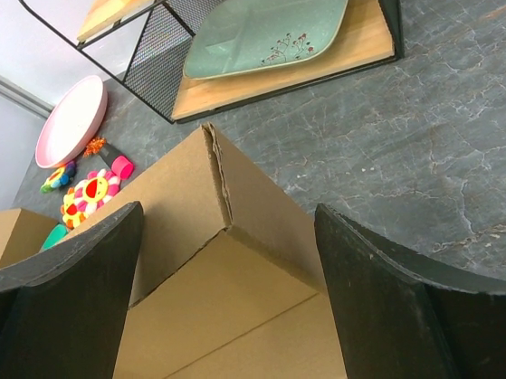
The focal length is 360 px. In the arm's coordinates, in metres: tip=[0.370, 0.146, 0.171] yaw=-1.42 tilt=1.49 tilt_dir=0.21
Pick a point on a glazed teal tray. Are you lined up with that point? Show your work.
Glazed teal tray: at (281, 23)
Spot straight below the gripper: (230, 212)
Offset right in the picture ≈ -0.014 m (measured parallel to the ground, though from here the point appears right of the landing spot)
Offset up in the picture ≈ 0.299 m
Picture right, in the arm's axes = (cos(yaw), sin(yaw)) = (cos(-1.42), sin(-1.42)) = (0.150, -0.989)
Picture up, in the arm's axes = (-sin(yaw), cos(yaw)) = (0.989, 0.150)
Move = offset right × picture right + offset up × picture up = -0.014 × (0.150, -0.989) + 0.299 × (0.989, 0.150) = (0.294, 0.059) m
Goal = tip + move = (0.370, 0.146) + (0.294, 0.059) = (0.664, 0.205) m
Distance to move = √(0.294² + 0.059²) = 0.300 m
Lined up (within 0.02 m)? 0.300 ≥ 0.02, so no
